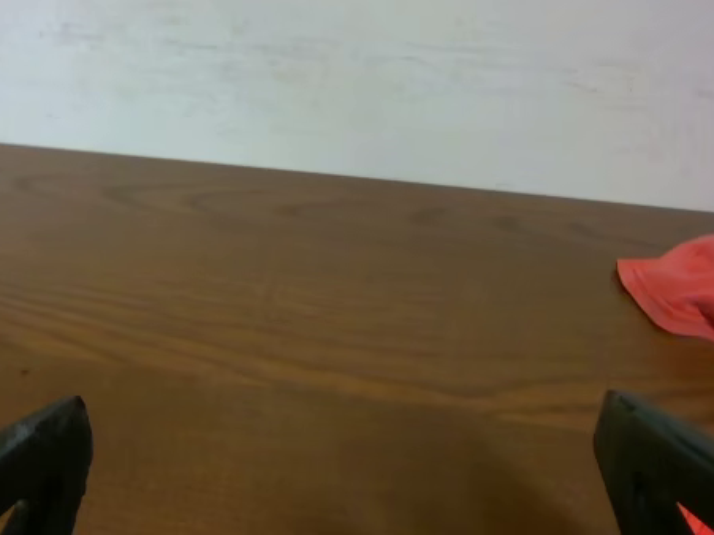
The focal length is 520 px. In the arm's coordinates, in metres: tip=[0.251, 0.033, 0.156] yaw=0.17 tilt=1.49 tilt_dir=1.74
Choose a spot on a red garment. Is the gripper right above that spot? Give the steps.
Red garment: pixel (711, 290)
Going straight down, the gripper lands: below the image
Error right in the image ≈ 0.285 m
Error up in the image ≈ 0.261 m
Image right, in the arm's axes = (cos(yaw), sin(yaw)) = (cos(0.17), sin(0.17)) = (0.986, 0.169)
Image up, in the arm's axes = (-sin(yaw), cos(yaw)) = (-0.169, 0.986)
Move = error right * image right + error up * image up = 0.285 * (0.986, 0.169) + 0.261 * (-0.169, 0.986) = (0.237, 0.306) m
Target = tip + move = (0.251, 0.033) + (0.237, 0.306) = (0.488, 0.339) m
Length of the move = sqrt(0.237^2 + 0.306^2) = 0.387 m
Lined up (within 0.02 m)? 0.387 >= 0.02, so no
